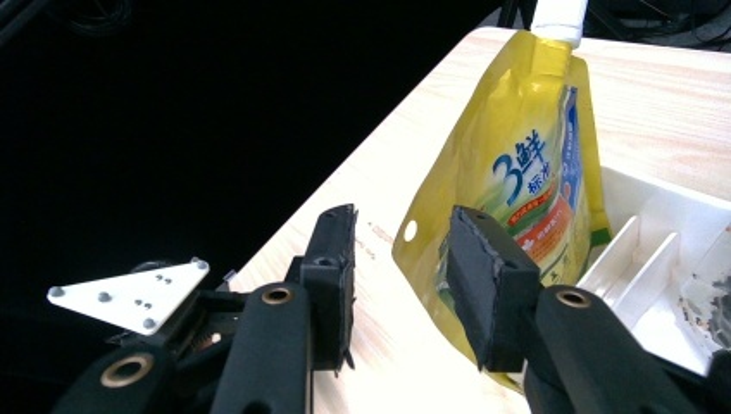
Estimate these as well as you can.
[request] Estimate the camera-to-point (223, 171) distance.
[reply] 1002 millimeters
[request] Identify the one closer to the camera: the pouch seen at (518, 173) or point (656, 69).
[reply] the pouch seen at (518, 173)
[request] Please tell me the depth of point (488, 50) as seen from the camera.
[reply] 487 millimeters
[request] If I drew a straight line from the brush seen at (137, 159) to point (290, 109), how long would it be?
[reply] no brush in view
